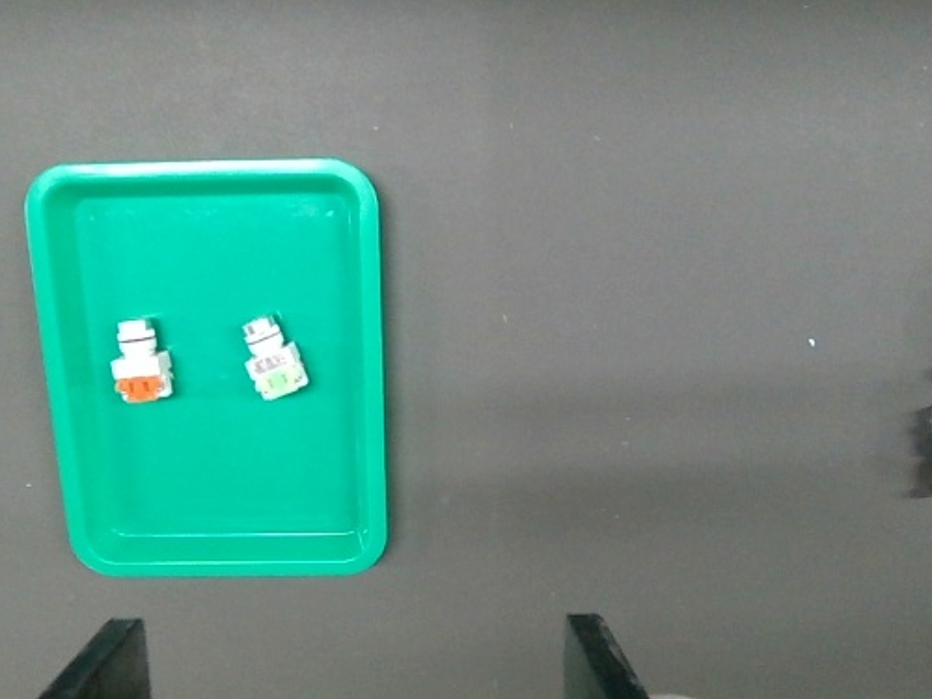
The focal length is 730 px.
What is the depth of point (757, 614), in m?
0.638
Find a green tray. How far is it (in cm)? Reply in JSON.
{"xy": [205, 481], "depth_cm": 61.4}
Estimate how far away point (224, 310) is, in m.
0.579
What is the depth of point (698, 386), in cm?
58.9
